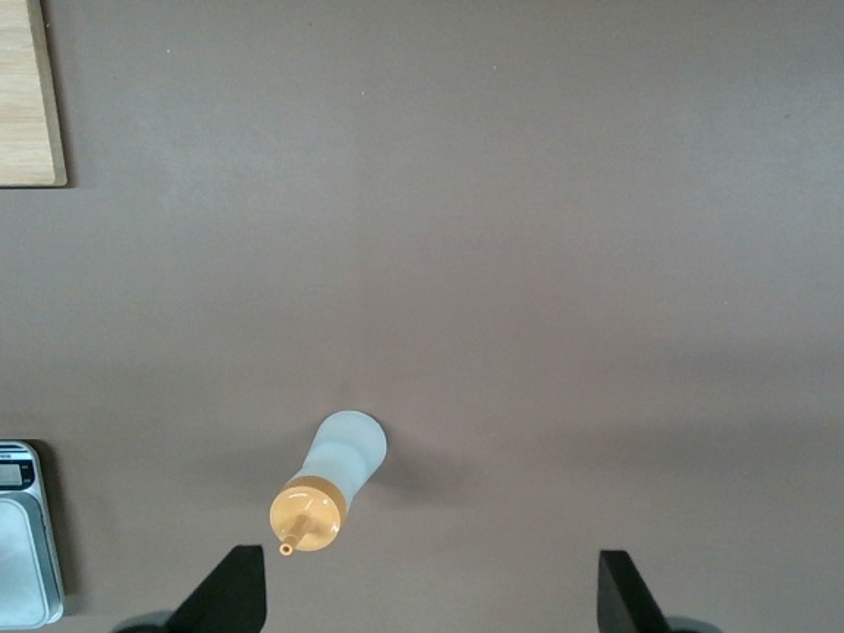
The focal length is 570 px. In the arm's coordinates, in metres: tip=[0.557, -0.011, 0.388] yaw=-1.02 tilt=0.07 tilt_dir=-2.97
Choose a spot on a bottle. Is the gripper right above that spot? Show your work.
Bottle: at (350, 447)
Spot straight below the gripper: (468, 342)
Offset right in the image ≈ -0.103 m
Offset up in the image ≈ -0.080 m
Image right, in the arm's axes = (cos(yaw), sin(yaw)) = (cos(-1.02), sin(-1.02)) = (0.523, -0.852)
Image up, in the arm's axes = (-sin(yaw), cos(yaw)) = (0.852, 0.523)
Move = offset right × image right + offset up × image up = -0.103 × (0.523, -0.852) + (-0.080) × (0.852, 0.523) = (-0.122, 0.046) m
New position = tip + move = (0.557, -0.011) + (-0.122, 0.046) = (0.435, 0.035) m
Distance to move = √((-0.122)² + 0.046²) = 0.130 m
Lined up (within 0.02 m)? 0.130 ≥ 0.02, so no
